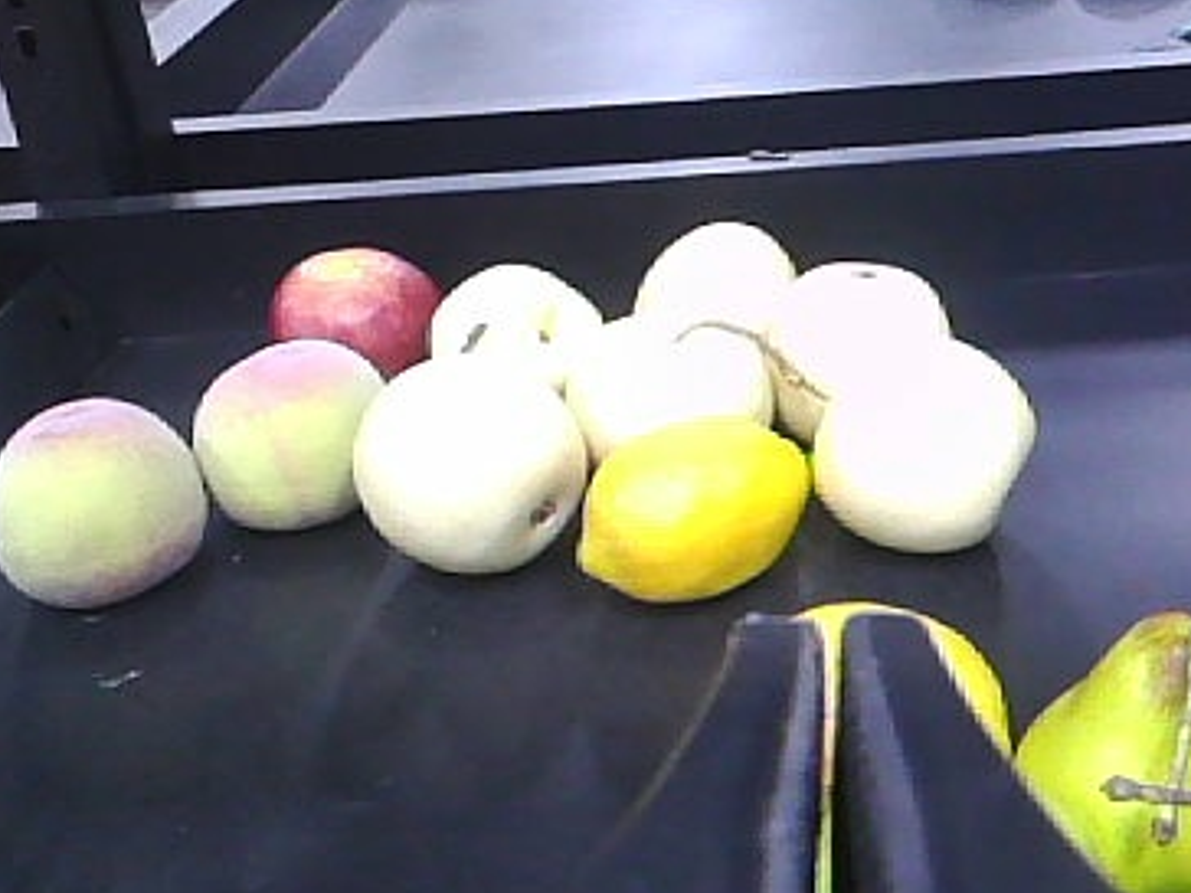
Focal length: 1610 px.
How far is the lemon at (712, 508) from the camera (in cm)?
60.3
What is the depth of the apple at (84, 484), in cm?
61.9
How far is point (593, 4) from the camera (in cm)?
141.4
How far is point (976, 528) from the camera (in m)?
0.605
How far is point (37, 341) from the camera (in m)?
0.816
